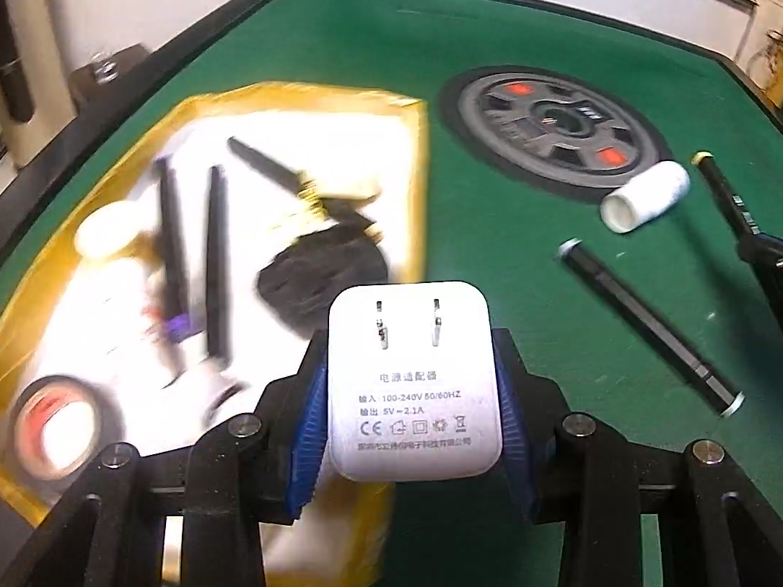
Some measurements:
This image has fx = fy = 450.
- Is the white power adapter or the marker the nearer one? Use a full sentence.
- Looking at the white power adapter and the marker, the camera sits closer to the white power adapter.
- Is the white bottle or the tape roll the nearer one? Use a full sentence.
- Looking at the white bottle and the tape roll, the camera sits closer to the tape roll.
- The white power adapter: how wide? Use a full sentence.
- Edge to edge, the white power adapter spans 3.9 centimetres.
